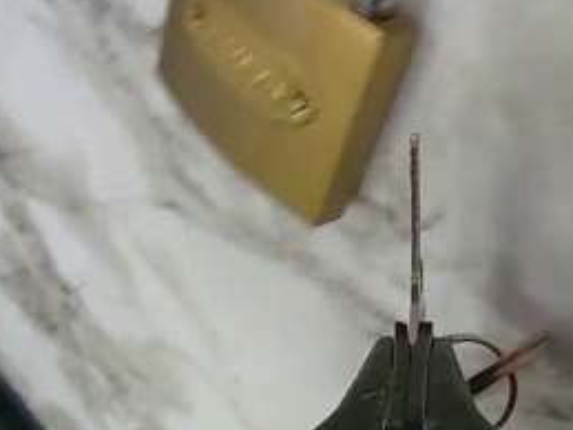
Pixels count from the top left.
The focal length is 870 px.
[request] If I'm looking through this camera, how far away is the spot at pixel <454, 29>? Tell me briefly.
[reply] About 15.2 centimeters from the camera.
[request] Is the spot at pixel <503, 386> or is the spot at pixel <7, 388> the farther one from the camera? Tell me briefly.
[reply] Farther: the spot at pixel <7, 388>
[request] Tell me the distance from the viewpoint to the spot at pixel <82, 402>. Tell me briefly.
[reply] Roughly 31.5 centimeters from the viewpoint.
[request] Which is farther away in this picture, the spot at pixel <374, 178> or the spot at pixel <483, 125>? Answer in a sentence.
[reply] It's the spot at pixel <374, 178>.
